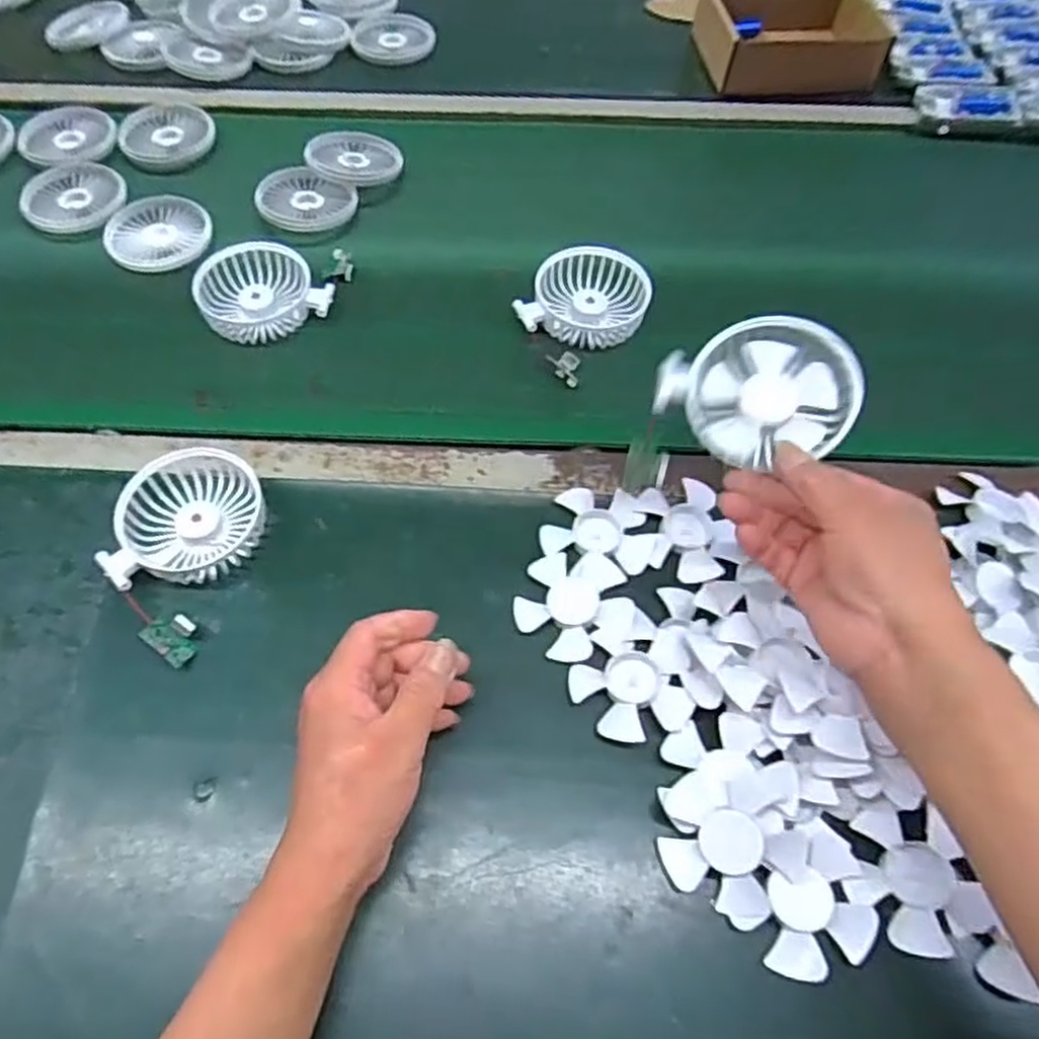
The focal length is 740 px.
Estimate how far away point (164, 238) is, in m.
0.639
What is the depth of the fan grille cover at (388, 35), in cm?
79.8
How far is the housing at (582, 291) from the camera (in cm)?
59.7
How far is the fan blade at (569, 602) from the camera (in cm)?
47.0
